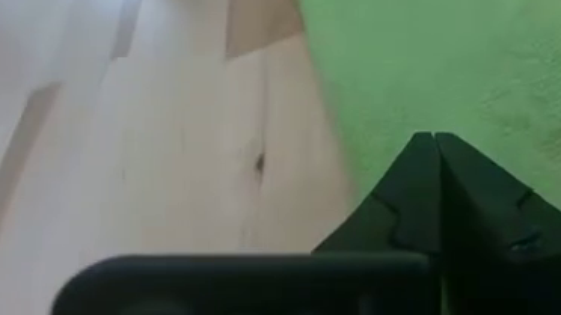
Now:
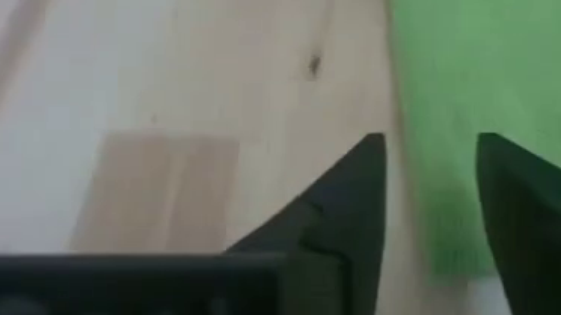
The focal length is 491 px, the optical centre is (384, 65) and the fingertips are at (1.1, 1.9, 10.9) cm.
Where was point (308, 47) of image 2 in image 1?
[249, 149]
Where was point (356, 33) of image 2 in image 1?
[295, 117]
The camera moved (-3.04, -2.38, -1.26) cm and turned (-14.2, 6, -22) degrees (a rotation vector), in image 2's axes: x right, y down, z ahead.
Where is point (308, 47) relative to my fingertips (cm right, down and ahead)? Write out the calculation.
Same point in image 1: (249, 149)
Lens distortion: small
With the camera's turn undone = (249, 149) rotated by (14.2, -6, 22) degrees = (193, -39)
Shift in x = 193 − 308 = -115 px
Pixels from centre = 193 − 384 = -191 px
Depth = (focal length × move right − pixels from centre × move ahead) / shift = (491 × (-3.04) − (-191) × (-1.26)) / (-115) = (-1492.64 − 240.66) / (-115) = -1733.3 / (-115) = 15.1 cm
Right of the camera = (x − centre x) × depth / focal length = (308 − 384) × 15.1 / 491 = -2.3 cm
Down from the camera = (y − centre y) × depth / focal length = (47 − 65) × 15.1 / 491 = -0.6 cm
Offset = (right, down, depth) − fingertips = (-2.3, -0.6, 15.1) − (1.1, 1.9, 10.9) = (-3.4, -2.5, 4.2) cm
Would the fingertips close on that exact spot? no
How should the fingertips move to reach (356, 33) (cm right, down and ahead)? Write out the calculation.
Same point in image 1: (295, 117)
Lens distortion: small
With the camera's turn undone = (295, 117) rotated by (14.2, -6, 22) degrees = (250, -52)
Shift in x = 250 − 356 = -106 px
Pixels from centre = 250 − 384 = -134 px
Depth = (focal length × move right − pixels from centre × move ahead) / shift = (491 × (-3.04) − (-134) × (-1.26)) / (-106) = (-1492.64 − 168.84) / (-106) = -1661.48 / (-106) = 15.7 cm
Right of the camera = (x − centre x) × depth / focal length = (356 − 384) × 15.7 / 491 = -0.9 cm
Down from the camera = (y − centre y) × depth / focal length = (33 − 65) × 15.7 / 491 = -1.0 cm
Offset = (right, down, depth) − fingertips = (-0.9, -1.0, 15.7) − (1.1, 1.9, 10.9) = (-2.0, -2.9, 4.8) cm
Would the fingertips close on that exact spot? no
